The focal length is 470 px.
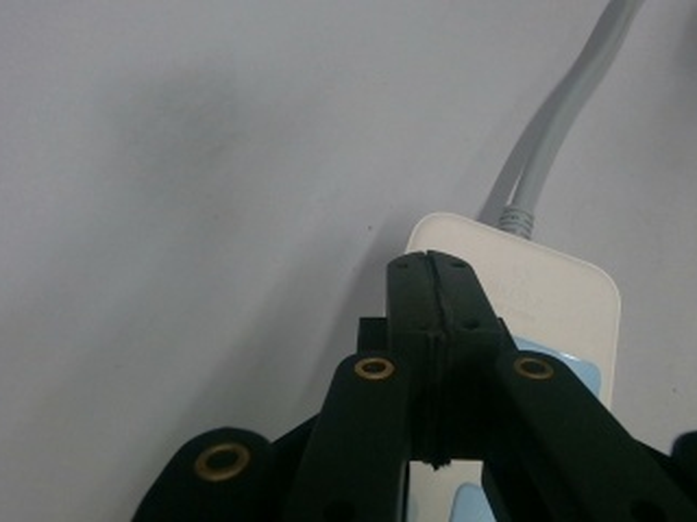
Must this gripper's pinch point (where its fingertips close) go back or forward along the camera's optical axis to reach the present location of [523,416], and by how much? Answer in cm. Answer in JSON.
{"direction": "back", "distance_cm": 5.2}

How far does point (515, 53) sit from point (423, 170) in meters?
0.084

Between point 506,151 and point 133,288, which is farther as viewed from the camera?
point 506,151

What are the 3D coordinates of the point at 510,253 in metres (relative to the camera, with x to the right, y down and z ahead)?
(0.051, -0.002, 0.146)

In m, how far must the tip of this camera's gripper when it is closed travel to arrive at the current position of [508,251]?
0.048

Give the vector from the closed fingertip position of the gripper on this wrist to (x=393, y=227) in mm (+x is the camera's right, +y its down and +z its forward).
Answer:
(0, -20, 67)

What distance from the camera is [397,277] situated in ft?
0.318

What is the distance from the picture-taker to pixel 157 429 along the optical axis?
0.483 ft

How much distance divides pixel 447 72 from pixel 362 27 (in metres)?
0.044

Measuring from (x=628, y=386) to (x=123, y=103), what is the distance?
218 mm

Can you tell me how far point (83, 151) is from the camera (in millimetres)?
181

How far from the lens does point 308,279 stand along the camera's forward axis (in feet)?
0.554

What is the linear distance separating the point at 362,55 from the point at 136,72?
0.308 ft

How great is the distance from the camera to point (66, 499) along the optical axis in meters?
0.139

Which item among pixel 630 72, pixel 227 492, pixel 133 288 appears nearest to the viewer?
pixel 227 492

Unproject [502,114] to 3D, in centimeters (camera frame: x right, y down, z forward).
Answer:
(6.8, -6.5, 20.4)

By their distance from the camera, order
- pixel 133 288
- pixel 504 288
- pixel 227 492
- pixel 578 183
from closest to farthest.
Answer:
pixel 227 492
pixel 504 288
pixel 133 288
pixel 578 183

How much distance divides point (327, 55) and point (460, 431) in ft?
0.584

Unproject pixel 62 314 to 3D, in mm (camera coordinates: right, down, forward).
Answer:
(-92, 17, 158)

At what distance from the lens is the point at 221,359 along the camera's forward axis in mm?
156

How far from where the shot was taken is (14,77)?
0.190 metres

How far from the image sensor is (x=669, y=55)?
0.227m

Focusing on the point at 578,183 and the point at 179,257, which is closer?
the point at 179,257

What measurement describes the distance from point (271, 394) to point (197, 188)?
81 mm

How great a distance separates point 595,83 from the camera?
0.708 feet

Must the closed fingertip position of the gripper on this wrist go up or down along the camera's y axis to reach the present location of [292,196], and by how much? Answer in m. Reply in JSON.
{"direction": "up", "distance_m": 0.032}

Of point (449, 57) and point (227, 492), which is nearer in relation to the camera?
point (227, 492)
